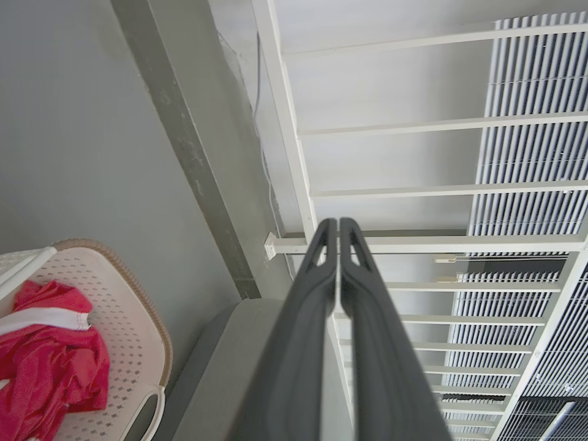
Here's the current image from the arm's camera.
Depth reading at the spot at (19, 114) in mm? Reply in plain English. As far as I can tell, the spot at (19, 114) is 421 mm from the camera.
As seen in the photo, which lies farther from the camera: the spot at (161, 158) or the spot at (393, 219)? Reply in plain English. Ranking the spot at (161, 158) and the spot at (393, 219) by depth, the farther comes out as the spot at (393, 219).
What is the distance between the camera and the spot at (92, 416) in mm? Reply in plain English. The estimated depth of the spot at (92, 416) from the camera is 437 mm.
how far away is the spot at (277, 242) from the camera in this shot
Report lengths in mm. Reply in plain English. The camera is separated from the spot at (277, 242) by 1042 mm.
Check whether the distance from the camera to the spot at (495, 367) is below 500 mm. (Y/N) N
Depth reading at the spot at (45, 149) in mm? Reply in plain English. The distance from the camera to the spot at (45, 149) is 456 mm.
